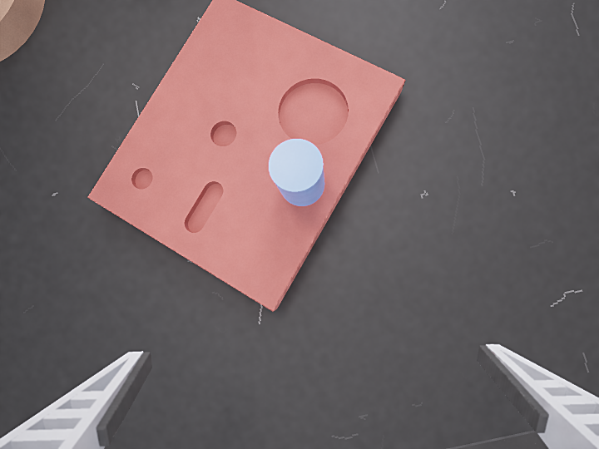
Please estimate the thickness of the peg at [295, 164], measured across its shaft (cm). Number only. 2
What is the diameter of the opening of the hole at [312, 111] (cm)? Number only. 4
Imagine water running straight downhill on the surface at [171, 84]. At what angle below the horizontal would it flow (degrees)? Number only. 0
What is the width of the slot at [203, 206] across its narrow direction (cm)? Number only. 1
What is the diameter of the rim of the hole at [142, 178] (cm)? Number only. 1
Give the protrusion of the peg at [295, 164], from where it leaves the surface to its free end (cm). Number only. 3
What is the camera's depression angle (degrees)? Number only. 81
